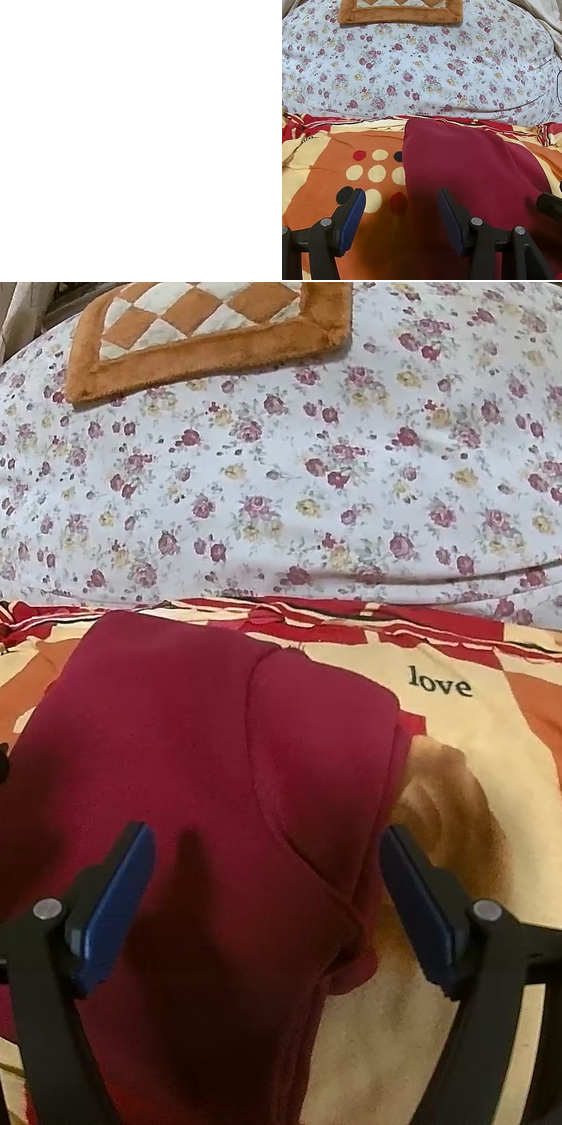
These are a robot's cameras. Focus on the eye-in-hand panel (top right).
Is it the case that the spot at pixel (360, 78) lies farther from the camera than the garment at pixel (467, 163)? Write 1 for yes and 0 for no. 1
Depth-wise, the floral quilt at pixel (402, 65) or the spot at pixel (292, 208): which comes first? The spot at pixel (292, 208).
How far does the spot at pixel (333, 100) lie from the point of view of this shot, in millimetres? 387 mm.
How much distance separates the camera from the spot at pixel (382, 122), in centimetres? 38.8 cm.
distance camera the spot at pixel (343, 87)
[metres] 0.386 m.
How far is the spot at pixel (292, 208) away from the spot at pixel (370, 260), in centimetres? 13.6 cm.
